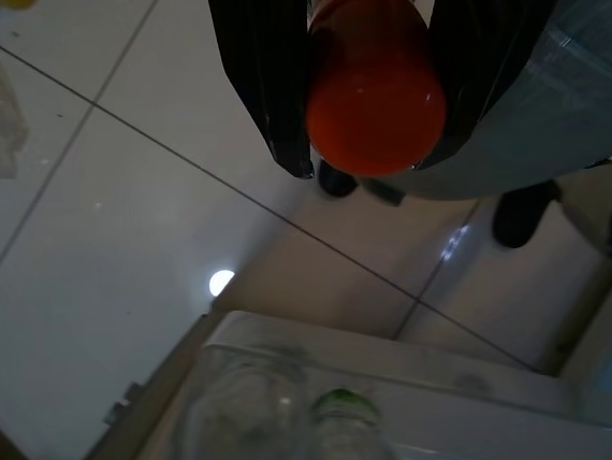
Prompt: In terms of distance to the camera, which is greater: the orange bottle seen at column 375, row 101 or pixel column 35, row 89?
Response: Probably pixel column 35, row 89.

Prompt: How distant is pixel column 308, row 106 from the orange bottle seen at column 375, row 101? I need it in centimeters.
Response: My estimate is 1.2 cm.

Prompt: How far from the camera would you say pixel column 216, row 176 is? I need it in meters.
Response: That's 0.615 m.

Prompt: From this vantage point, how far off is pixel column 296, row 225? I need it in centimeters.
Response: It's about 61.9 cm away.

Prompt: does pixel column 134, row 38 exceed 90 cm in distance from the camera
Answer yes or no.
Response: no

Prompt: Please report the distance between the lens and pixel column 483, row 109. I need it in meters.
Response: It's 0.078 m away.

